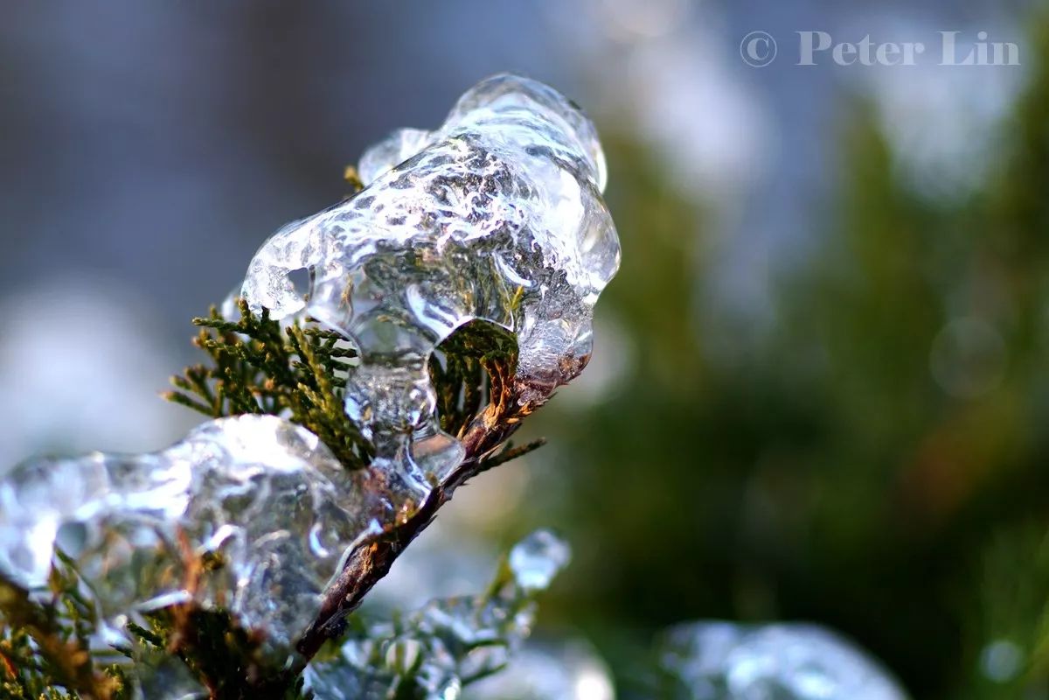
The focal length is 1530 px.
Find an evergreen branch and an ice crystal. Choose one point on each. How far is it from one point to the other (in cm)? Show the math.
Evergreen branch: pixel (472, 465), depth ≈ 19.8 cm
Ice crystal: pixel (455, 258), depth ≈ 18.5 cm
Difference in the image plane ≈ 2.6 cm
Depth difference = 19.8 − 18.5 = 1.3 cm
Straight-line distance = √(difference in the image plane² + depth difference²) = √(2.6² + 1.3²) = 2.9 cm
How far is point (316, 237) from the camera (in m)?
0.18
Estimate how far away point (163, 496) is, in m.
0.17
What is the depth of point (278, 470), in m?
0.17
